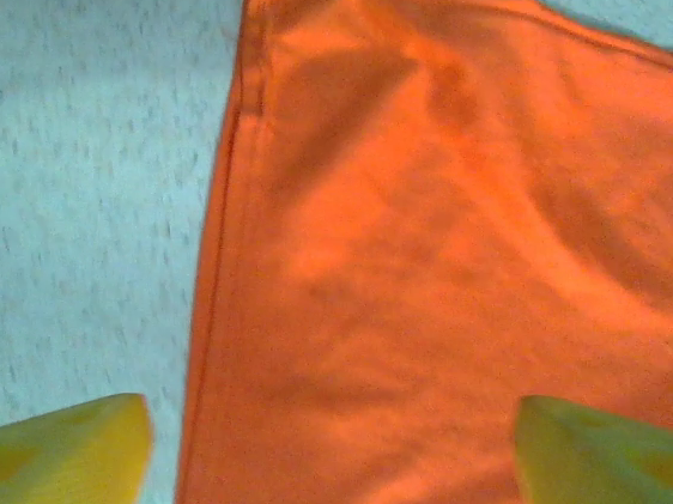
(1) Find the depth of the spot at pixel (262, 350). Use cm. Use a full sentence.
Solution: The spot at pixel (262, 350) is at a depth of 22.5 centimeters.
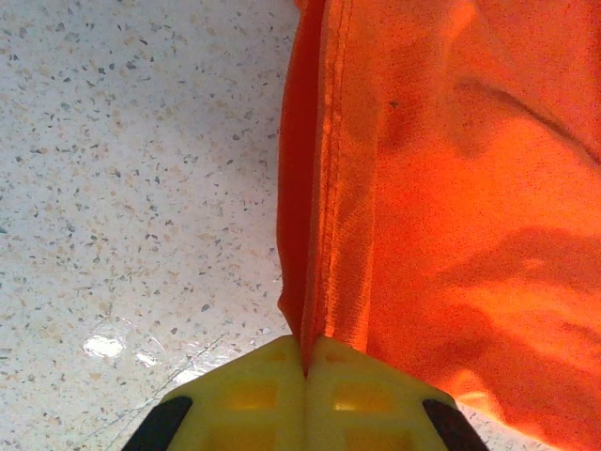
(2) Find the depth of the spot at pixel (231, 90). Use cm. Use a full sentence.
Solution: The spot at pixel (231, 90) is at a depth of 16.3 centimeters.
